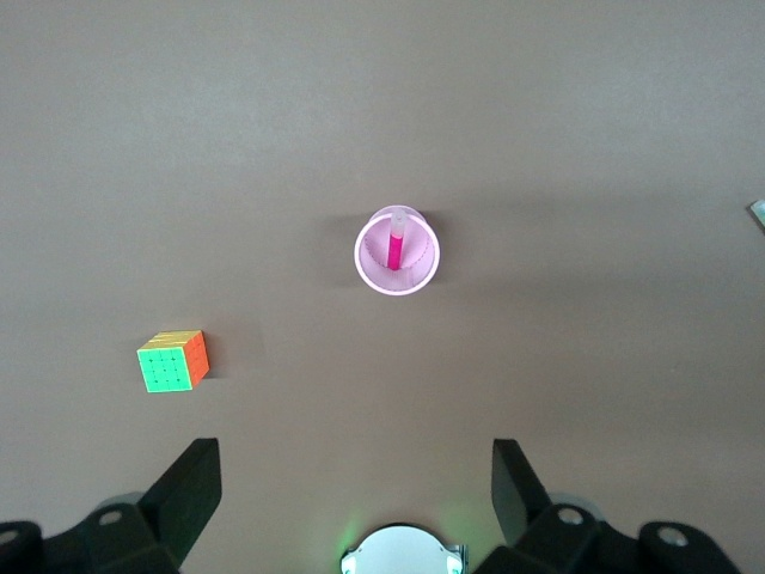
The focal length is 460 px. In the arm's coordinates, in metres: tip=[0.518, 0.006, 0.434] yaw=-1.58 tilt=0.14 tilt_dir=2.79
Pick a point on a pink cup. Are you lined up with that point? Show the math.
Pink cup: at (397, 254)
Where the gripper would land: (393, 266)
Gap right in the picture ≈ 0.006 m
Gap up in the picture ≈ 0.019 m
Picture right, in the arm's axes = (cos(yaw), sin(yaw)) = (cos(-1.58), sin(-1.58)) = (-0.009, -1.000)
Picture up, in the arm's axes = (-sin(yaw), cos(yaw)) = (1.000, -0.009)
Move = gap right × picture right + gap up × picture up = 0.006 × (-0.009, -1.000) + 0.019 × (1.000, -0.009) = (0.019, -0.006) m
Goal = tip + move = (0.518, 0.006) + (0.019, -0.006) = (0.537, 0.000) m
Distance to move = √(0.019² + (-0.006)²) = 0.01992 m
Lined up (within 0.02 m)? 0.01992 < 0.02, so yes
